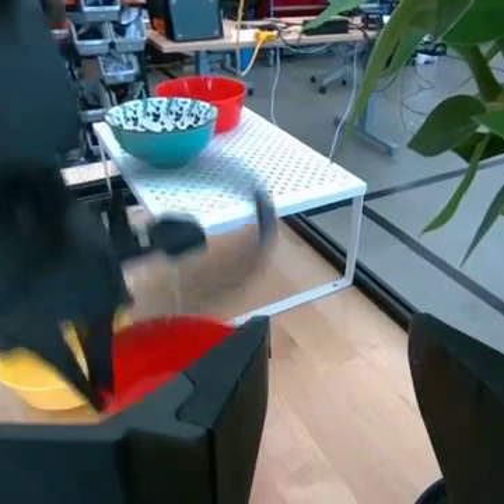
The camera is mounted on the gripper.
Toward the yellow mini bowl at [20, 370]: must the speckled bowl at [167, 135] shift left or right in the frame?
left
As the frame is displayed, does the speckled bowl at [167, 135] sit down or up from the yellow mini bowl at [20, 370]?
up
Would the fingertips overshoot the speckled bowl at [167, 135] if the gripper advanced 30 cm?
no
